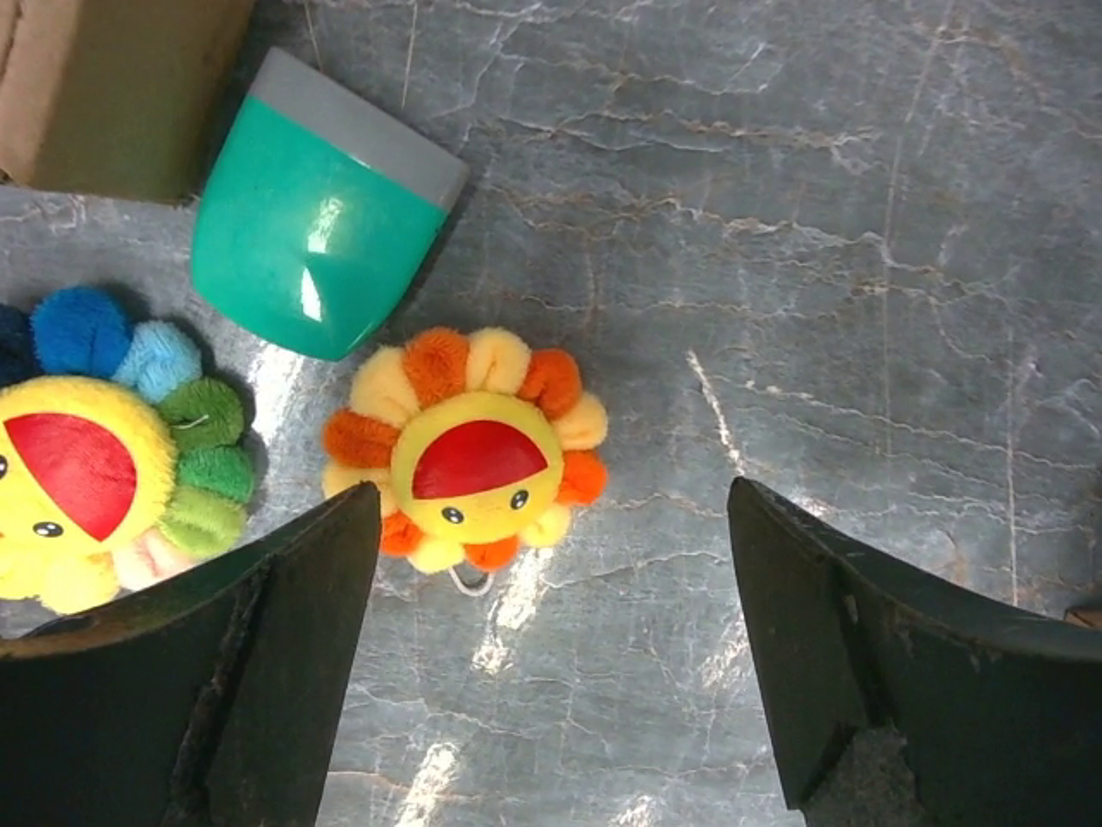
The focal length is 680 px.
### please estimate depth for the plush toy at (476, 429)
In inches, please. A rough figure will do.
Depth: 6 in.

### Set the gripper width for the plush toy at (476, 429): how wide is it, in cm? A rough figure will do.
Something like 6 cm.

